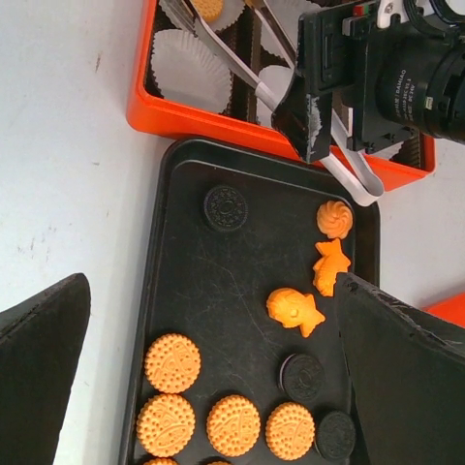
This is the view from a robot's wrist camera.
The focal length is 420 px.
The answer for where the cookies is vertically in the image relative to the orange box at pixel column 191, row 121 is down.
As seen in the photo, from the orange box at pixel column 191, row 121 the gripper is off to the right.
